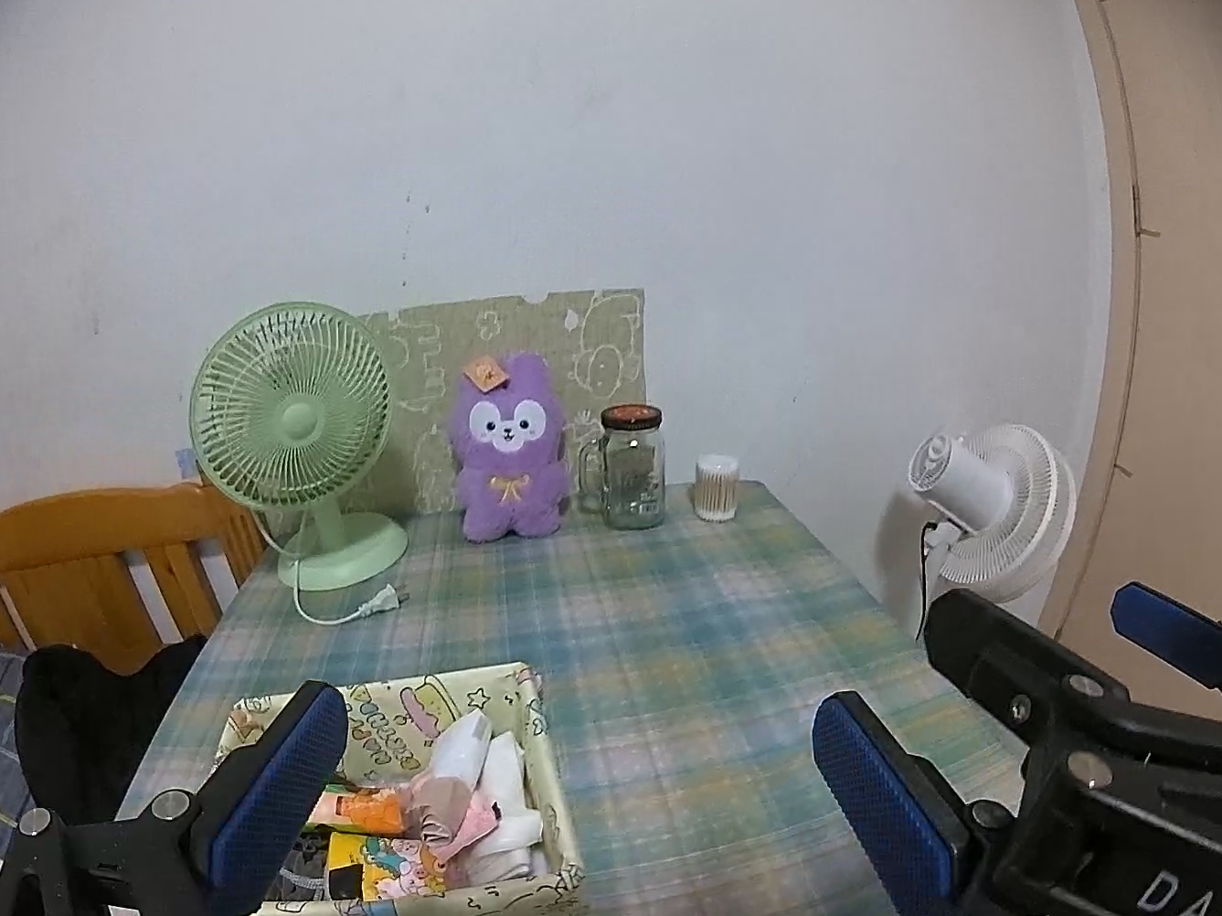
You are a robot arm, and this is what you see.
Which of the image's two halves, right or left, should you print if you want the green fan out of the print? right
Were this image turned on its side clockwise, would the purple plush toy be shown above or below the green fan? below
